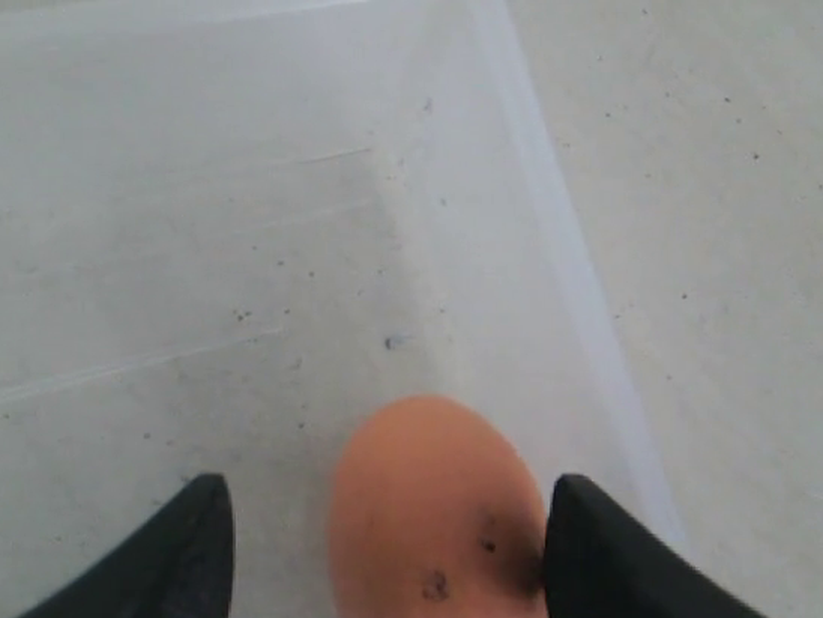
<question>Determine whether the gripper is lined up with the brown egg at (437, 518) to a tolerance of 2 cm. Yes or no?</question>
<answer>Yes.</answer>
